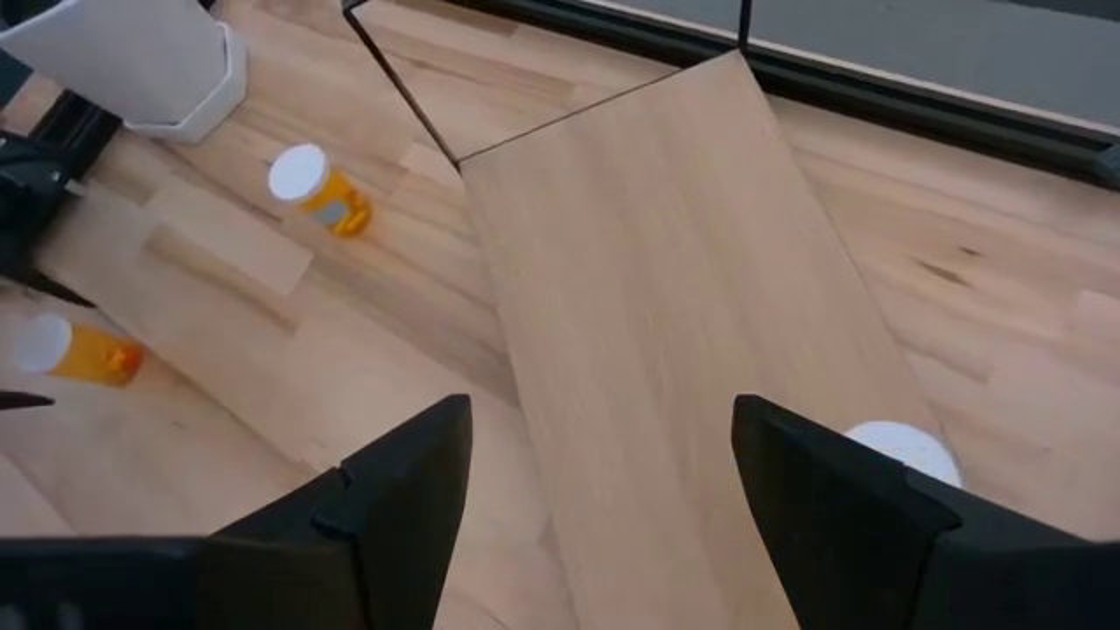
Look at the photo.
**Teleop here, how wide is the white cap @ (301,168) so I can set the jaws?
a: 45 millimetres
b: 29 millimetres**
a

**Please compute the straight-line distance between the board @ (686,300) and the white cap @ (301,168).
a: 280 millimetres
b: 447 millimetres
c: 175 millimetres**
a

